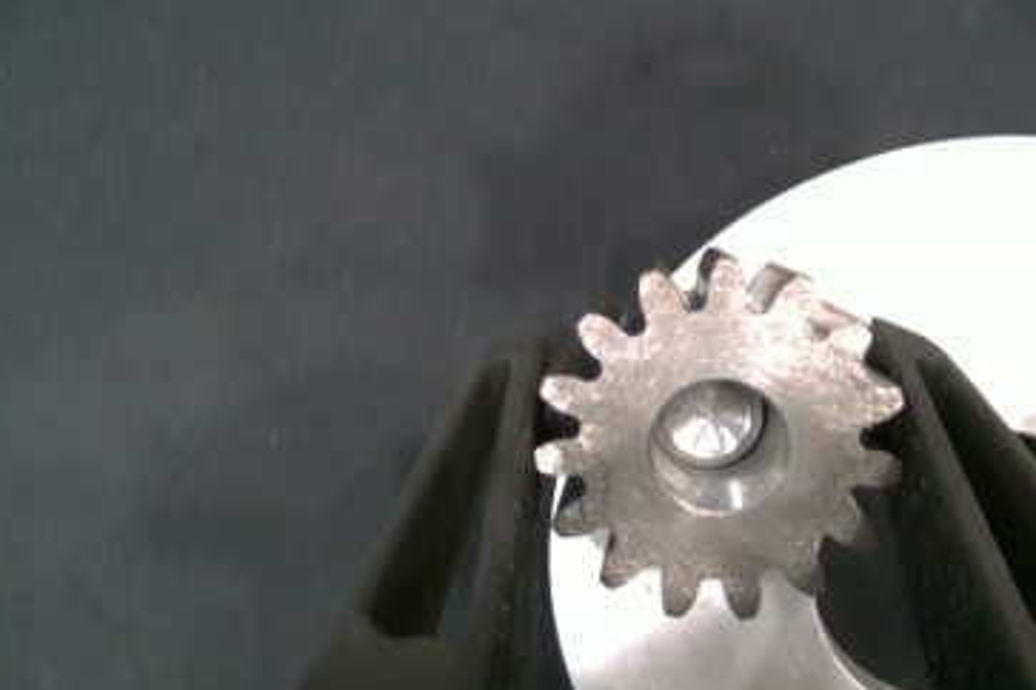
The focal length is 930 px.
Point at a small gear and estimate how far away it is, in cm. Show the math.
Location: (714, 454)
Edges: (657, 570), (791, 274)
Span in the image = √((791 − 657)² + (570 − 274)²) = 325 px
Physical span ≈ 3.6 cm
Depth = focal length × physical span / span in the image = 930 × 3.6 / 325 = 10.3 cm
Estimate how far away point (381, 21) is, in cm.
15.1
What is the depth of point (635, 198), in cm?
15.2
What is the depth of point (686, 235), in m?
0.152
